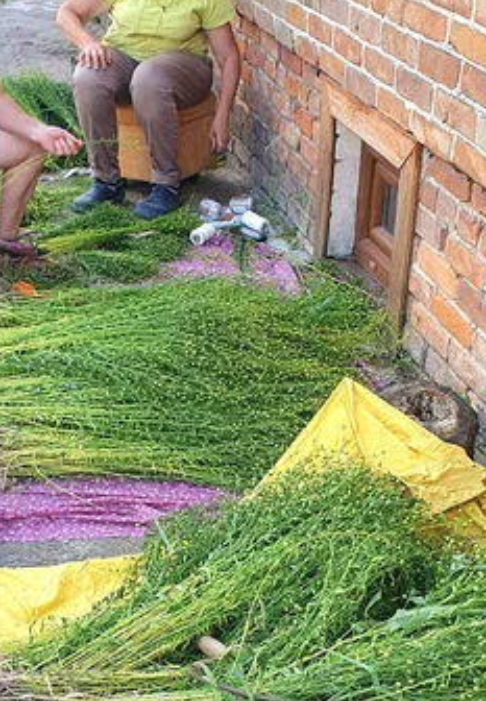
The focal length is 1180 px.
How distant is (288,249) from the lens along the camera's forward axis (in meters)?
5.79

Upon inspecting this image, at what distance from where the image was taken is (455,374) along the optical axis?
4.04 meters

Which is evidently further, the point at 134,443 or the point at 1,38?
the point at 1,38

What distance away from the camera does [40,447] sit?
12.8 ft

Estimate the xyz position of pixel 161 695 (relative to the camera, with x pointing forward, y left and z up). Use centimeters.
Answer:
(242, 17, -73)

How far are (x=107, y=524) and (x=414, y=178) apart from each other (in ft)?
5.47

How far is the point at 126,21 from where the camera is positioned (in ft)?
21.3

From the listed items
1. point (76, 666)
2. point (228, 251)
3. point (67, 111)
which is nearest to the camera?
point (76, 666)

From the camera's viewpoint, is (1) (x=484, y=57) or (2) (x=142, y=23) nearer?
(1) (x=484, y=57)

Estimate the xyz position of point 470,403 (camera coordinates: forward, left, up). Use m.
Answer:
(3.90, -0.76, -0.18)

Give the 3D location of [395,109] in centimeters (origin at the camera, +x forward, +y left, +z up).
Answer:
(434, -55, 85)

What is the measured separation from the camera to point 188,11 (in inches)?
249

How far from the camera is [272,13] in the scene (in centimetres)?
594

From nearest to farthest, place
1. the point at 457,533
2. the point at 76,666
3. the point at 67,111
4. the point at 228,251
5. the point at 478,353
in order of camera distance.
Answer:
the point at 76,666, the point at 457,533, the point at 478,353, the point at 228,251, the point at 67,111

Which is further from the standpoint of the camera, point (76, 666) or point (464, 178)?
point (464, 178)

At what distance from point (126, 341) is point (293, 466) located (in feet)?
3.52

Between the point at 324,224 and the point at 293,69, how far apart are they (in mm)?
850

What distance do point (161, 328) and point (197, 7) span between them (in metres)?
2.63

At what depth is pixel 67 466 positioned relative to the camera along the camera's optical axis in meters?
3.88

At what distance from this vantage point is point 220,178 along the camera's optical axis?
6977mm

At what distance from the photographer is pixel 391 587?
2745 mm

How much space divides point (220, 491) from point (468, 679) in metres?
1.61

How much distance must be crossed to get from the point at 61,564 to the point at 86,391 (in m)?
0.75
